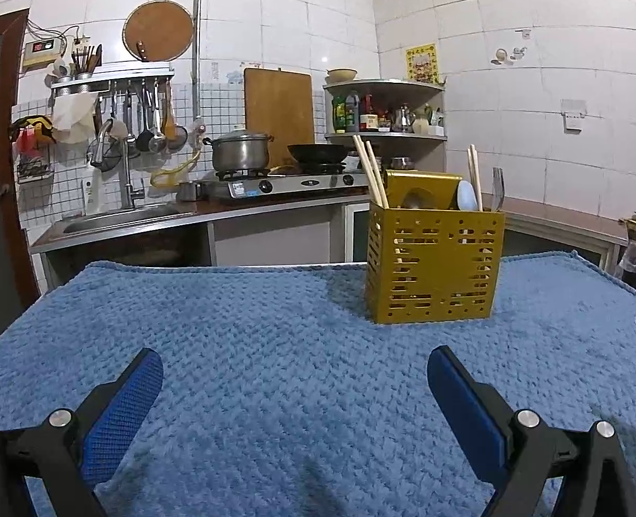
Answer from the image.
pixel [43, 122] camera depth: 33.1 inches
pixel [375, 488] camera depth: 6.0 inches
pixel [310, 312] camera depth: 14.6 inches
pixel [191, 170] camera depth: 56.4 inches
pixel [118, 62] camera depth: 42.2 inches
